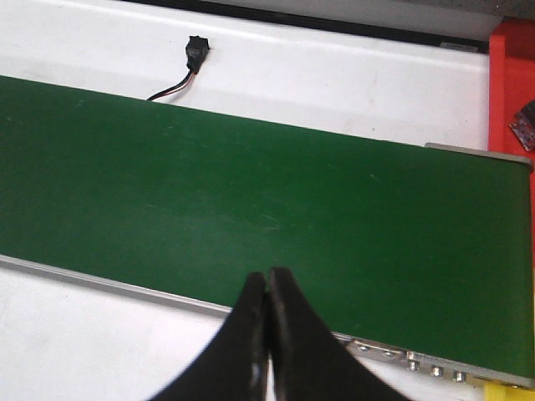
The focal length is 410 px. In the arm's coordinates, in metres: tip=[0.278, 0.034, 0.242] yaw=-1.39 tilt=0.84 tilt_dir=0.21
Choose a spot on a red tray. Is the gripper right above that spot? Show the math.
Red tray: at (513, 38)
Going straight down, the gripper lands at: (283, 361)
Gap right in the image ~ 0.234 m
Gap up in the image ~ 0.295 m
Image right, in the arm's axes = (cos(yaw), sin(yaw)) = (cos(-1.39), sin(-1.39)) = (0.180, -0.984)
Image up, in the arm's axes = (-sin(yaw), cos(yaw)) = (0.984, 0.180)
Move = gap right * image right + gap up * image up = 0.234 * (0.180, -0.984) + 0.295 * (0.984, 0.180) = (0.332, -0.177) m
New position = tip + move = (0.278, 0.034) + (0.332, -0.177) = (0.610, -0.143) m
Distance to move = sqrt(0.332**2 + (-0.177)**2) = 0.376 m
Lined up (within 0.02 m)? 0.376 >= 0.02, so no
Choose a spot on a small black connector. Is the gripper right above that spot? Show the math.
Small black connector: at (197, 48)
Going straight down, the gripper lands at: (283, 361)
Gap right in the image ~ -0.082 m
Gap up in the image ~ 0.314 m
Image right, in the arm's axes = (cos(yaw), sin(yaw)) = (cos(-1.39), sin(-1.39)) = (0.180, -0.984)
Image up, in the arm's axes = (-sin(yaw), cos(yaw)) = (0.984, 0.180)
Move = gap right * image right + gap up * image up = -0.082 * (0.180, -0.984) + 0.314 * (0.984, 0.180) = (0.294, 0.137) m
New position = tip + move = (0.278, 0.034) + (0.294, 0.137) = (0.572, 0.171) m
Distance to move = sqrt(0.294**2 + 0.137**2) = 0.324 m
Lined up (within 0.02 m)? 0.324 >= 0.02, so no
